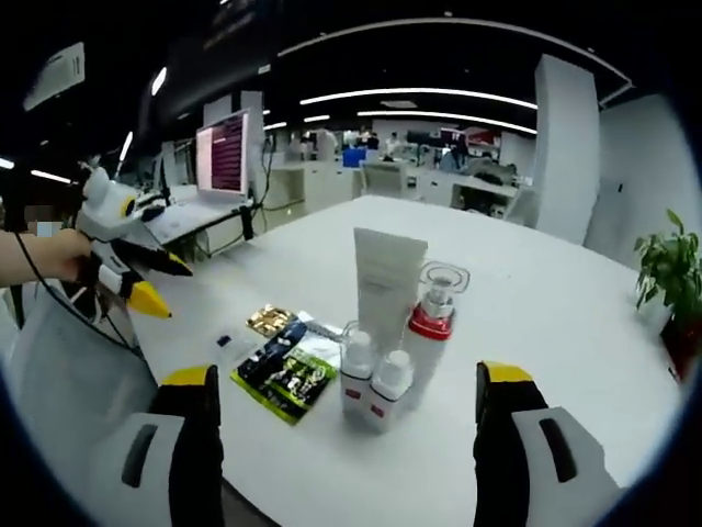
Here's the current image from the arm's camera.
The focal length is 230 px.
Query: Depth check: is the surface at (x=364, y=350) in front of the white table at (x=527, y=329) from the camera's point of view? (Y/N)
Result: Y
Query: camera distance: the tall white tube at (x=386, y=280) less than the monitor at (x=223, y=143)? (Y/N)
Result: Y
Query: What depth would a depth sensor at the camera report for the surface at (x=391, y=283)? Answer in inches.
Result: Its depth is about 7.3 inches.
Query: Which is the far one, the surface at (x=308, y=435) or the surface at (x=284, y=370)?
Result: The surface at (x=284, y=370) is the more distant one.
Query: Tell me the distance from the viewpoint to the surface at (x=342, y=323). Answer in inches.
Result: The depth is 14.2 inches.
